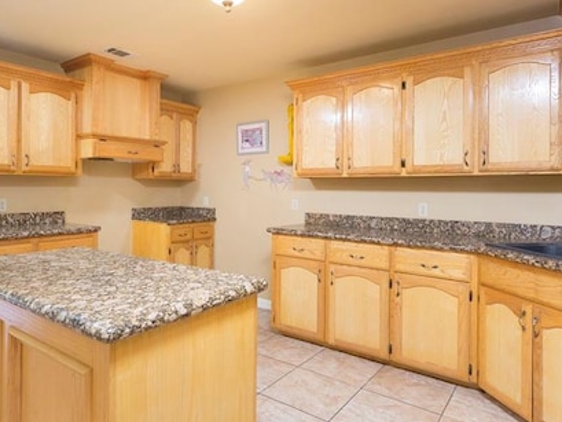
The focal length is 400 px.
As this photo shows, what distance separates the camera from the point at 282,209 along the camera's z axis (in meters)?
4.09

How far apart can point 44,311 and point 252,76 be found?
3472 millimetres

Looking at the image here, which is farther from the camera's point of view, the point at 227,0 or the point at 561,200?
the point at 561,200

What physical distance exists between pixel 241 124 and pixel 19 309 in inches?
133

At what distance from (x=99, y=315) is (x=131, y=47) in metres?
2.81

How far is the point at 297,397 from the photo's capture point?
2477mm

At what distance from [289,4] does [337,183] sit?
1688mm

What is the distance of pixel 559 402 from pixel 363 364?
1.18m

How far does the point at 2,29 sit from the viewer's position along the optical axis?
8.80 feet

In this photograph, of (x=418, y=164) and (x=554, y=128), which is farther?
(x=418, y=164)

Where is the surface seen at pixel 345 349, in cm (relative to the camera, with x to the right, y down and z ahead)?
(47, 105, 313)

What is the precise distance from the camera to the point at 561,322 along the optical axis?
206cm

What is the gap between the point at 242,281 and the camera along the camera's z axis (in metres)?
1.35

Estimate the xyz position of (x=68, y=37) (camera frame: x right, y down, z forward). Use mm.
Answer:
(-1649, -1338, 2881)

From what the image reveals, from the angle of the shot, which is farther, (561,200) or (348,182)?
(348,182)

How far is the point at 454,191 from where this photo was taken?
10.4ft

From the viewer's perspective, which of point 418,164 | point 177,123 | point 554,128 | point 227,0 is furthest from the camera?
point 177,123

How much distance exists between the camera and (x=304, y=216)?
3.93 metres

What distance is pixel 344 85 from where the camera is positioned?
3252 mm

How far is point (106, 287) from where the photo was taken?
48.7 inches

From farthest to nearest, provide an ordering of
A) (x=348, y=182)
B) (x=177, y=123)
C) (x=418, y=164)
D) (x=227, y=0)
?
(x=177, y=123), (x=348, y=182), (x=418, y=164), (x=227, y=0)

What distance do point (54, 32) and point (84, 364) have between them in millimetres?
2727

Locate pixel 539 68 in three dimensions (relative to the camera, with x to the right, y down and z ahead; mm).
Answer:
(1575, -886, 2558)
